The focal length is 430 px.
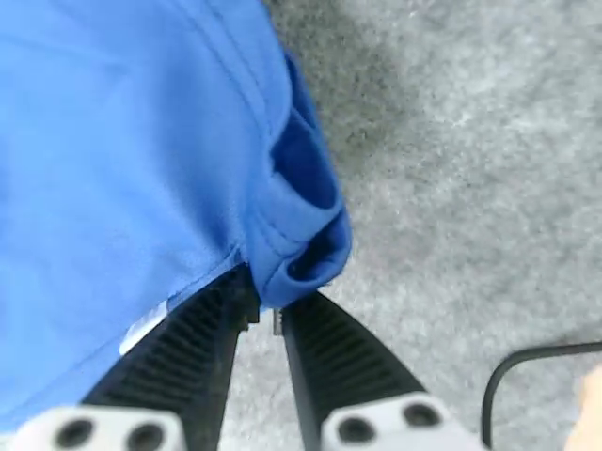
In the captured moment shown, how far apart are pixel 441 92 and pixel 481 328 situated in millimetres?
87

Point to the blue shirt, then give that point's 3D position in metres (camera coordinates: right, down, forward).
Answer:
(123, 140), at (-0.055, -0.026, 0.137)

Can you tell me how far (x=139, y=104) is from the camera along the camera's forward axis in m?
0.13

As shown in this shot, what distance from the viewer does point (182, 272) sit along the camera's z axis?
156mm

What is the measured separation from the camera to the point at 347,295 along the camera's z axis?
157mm

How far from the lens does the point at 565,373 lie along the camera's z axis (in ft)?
0.52

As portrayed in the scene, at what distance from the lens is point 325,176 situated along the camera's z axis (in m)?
0.12

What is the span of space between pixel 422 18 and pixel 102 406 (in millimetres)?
116

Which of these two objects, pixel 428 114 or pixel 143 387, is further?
pixel 428 114

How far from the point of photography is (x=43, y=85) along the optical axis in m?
0.13

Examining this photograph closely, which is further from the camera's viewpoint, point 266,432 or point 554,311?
point 266,432

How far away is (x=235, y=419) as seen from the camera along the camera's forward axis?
0.20m

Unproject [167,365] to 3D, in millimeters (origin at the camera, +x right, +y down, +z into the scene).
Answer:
(-26, 30, 89)

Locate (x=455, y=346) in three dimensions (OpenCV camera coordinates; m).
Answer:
(0.060, 0.048, 0.161)

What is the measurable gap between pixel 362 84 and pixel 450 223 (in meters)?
0.05

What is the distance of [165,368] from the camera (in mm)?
88

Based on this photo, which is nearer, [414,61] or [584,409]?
[414,61]

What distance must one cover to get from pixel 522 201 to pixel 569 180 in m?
0.01
